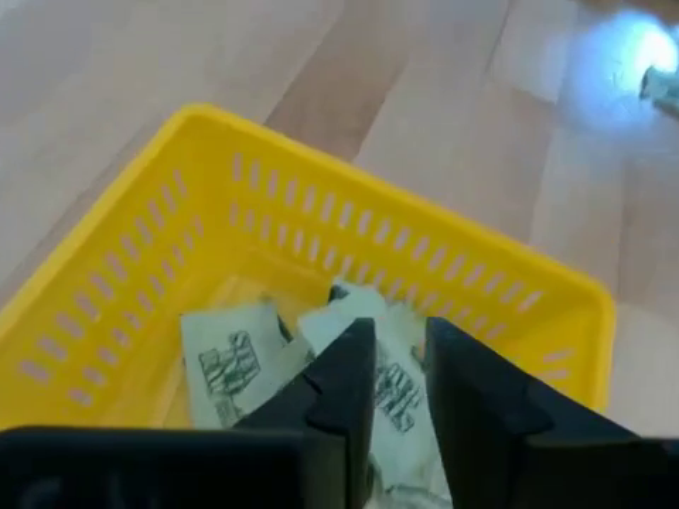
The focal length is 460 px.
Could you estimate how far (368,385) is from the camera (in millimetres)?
79

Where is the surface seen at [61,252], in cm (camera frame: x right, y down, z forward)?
(-7.2, -0.1, 11.9)

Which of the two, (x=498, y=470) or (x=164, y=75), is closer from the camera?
(x=498, y=470)

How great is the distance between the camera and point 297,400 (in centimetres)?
6.5

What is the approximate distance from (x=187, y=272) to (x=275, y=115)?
9.7 centimetres

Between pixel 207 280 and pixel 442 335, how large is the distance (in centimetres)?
11.2

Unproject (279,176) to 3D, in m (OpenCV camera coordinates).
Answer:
(-0.020, -0.027, 0.157)

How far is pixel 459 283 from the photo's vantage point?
0.532ft

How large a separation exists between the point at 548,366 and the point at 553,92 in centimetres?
19.6

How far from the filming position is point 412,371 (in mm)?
152

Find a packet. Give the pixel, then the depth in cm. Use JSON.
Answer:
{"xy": [398, 403], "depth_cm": 14.3}

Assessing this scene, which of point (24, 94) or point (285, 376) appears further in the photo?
point (24, 94)

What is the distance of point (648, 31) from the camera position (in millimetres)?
328

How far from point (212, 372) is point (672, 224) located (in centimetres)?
24.5

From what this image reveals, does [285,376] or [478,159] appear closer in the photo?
[285,376]

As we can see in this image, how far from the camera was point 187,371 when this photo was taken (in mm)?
154

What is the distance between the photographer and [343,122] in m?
0.23

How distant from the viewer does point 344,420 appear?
0.06 m
